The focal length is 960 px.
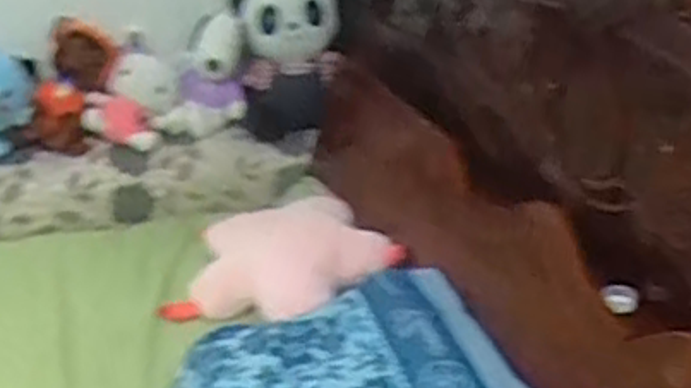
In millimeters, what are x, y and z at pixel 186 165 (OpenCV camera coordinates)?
(-297, -53, 1792)

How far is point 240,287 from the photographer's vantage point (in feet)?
4.873

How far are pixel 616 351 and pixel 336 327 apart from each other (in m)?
0.409

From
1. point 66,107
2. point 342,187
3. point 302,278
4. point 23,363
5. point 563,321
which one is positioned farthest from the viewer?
point 342,187

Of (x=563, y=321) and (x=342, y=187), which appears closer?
(x=563, y=321)

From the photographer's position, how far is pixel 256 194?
1.836 metres

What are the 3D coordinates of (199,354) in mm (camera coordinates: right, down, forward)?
(-203, 223, 1351)

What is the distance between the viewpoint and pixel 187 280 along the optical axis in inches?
59.57

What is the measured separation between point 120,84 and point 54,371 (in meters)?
0.621

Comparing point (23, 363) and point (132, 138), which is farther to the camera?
point (132, 138)

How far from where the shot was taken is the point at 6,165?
5.390 ft

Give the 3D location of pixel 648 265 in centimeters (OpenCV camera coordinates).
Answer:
(34.9, 8.2, 110.1)

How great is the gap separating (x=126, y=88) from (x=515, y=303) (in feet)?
2.799

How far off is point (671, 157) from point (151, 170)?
997mm

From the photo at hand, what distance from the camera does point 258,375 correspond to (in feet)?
4.179

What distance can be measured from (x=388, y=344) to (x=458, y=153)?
0.292 meters

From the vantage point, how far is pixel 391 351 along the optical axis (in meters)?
1.285

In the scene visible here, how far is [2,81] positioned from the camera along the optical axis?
1.650 meters

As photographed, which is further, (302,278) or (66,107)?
(66,107)

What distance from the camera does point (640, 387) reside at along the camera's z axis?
103.5cm

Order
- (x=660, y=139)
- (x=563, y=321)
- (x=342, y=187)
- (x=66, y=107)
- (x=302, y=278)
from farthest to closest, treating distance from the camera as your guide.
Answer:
(x=342, y=187), (x=66, y=107), (x=302, y=278), (x=563, y=321), (x=660, y=139)

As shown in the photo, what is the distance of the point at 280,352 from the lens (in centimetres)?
130.0

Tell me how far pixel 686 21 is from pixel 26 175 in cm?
115.4
